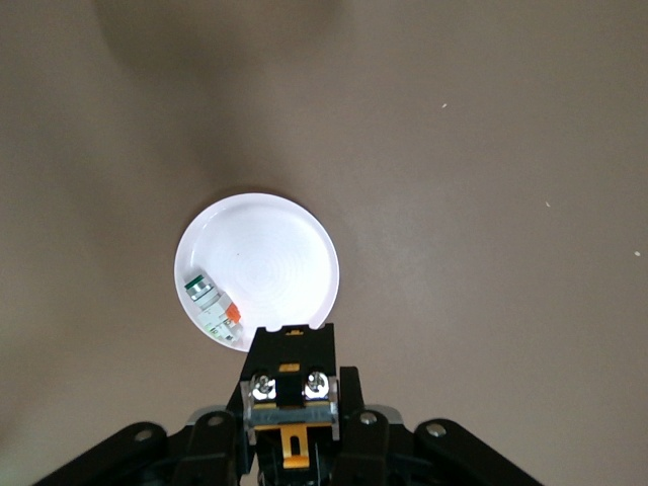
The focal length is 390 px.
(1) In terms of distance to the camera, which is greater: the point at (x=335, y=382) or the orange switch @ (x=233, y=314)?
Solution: orange switch @ (x=233, y=314)
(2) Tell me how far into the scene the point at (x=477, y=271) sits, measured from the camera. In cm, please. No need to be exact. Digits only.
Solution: 46
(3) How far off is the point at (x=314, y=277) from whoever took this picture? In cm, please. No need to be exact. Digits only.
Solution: 45
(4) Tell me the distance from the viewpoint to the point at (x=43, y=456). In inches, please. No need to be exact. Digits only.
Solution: 19
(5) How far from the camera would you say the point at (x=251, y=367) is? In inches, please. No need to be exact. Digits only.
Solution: 5
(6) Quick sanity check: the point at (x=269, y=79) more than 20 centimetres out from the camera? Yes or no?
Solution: Yes.
